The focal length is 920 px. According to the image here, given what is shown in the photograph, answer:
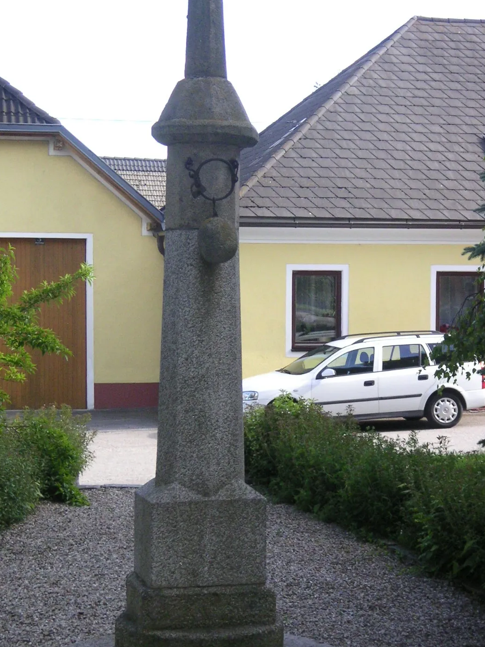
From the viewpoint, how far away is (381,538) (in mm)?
7674

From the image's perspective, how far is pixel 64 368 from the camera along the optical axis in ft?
58.9

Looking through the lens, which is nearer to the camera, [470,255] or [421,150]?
[470,255]

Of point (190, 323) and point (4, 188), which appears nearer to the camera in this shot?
point (190, 323)

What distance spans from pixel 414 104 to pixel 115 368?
28.9 ft

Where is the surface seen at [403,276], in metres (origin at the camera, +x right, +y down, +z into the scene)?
(3.19, -0.93, 18.21)

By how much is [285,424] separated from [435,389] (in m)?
5.69

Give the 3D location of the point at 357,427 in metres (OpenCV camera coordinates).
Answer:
(1.27, 1.14, 10.10)

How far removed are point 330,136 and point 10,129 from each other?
6.51 m

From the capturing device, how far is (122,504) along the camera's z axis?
9239 millimetres

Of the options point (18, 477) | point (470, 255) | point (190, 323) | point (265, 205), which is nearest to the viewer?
point (190, 323)

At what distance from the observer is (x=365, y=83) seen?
2067cm

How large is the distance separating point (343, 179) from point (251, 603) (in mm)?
14896

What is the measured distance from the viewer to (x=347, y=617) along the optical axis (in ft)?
18.8

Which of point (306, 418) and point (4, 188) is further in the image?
point (4, 188)

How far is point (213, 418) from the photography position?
421 cm

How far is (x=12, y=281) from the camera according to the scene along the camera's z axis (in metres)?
8.73

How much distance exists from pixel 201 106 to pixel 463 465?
487 centimetres

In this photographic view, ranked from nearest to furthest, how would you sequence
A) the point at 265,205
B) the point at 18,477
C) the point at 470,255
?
1. the point at 18,477
2. the point at 470,255
3. the point at 265,205

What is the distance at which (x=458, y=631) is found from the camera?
5.47 m

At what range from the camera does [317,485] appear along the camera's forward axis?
8.75 metres

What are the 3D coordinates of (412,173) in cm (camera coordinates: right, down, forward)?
(346, -306, 1873)

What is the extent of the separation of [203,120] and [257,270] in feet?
43.7
